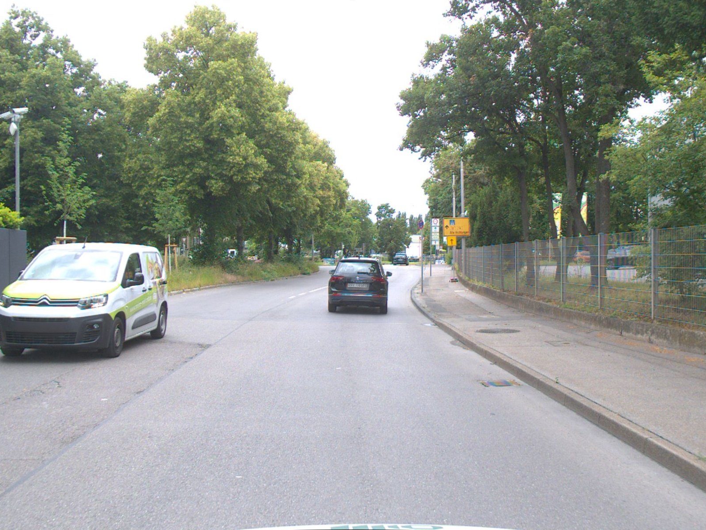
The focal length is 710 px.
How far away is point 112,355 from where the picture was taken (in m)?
11.4

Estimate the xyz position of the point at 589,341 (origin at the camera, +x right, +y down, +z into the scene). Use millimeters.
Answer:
(4158, 1283, 12548)

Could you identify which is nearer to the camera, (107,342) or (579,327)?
(107,342)

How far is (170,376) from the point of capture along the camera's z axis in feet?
31.5

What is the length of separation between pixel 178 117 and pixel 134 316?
28.2m

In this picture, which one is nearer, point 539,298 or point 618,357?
point 618,357

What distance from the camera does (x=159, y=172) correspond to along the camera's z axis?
39.0m

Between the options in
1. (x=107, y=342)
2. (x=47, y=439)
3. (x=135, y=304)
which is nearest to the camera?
(x=47, y=439)

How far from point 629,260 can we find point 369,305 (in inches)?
351

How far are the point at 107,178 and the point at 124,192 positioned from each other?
1716 mm

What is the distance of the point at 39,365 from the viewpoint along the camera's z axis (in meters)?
10.2

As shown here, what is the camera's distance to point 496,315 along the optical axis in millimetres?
18719

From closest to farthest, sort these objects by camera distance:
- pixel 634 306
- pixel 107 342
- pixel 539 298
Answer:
1. pixel 107 342
2. pixel 634 306
3. pixel 539 298

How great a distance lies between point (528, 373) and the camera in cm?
956

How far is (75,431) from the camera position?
641 cm

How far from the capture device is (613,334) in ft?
43.0

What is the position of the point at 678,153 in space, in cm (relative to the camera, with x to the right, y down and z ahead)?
(546, -179, 1197)

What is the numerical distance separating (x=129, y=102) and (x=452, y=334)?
31363 millimetres

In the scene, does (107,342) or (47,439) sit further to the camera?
(107,342)

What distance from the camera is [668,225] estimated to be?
12783 millimetres

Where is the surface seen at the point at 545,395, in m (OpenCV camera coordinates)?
(2.27, 1.46, 8.43)

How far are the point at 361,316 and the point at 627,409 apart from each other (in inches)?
513

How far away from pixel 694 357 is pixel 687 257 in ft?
10.5
